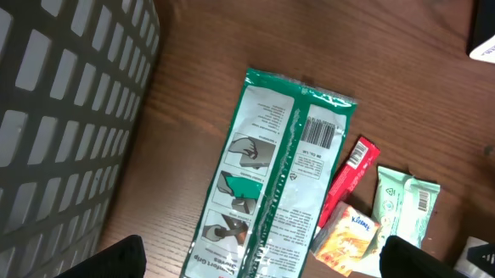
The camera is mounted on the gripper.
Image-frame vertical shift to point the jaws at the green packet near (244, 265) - Down.
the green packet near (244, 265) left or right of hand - Left.
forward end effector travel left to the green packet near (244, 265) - 0.158 metres.
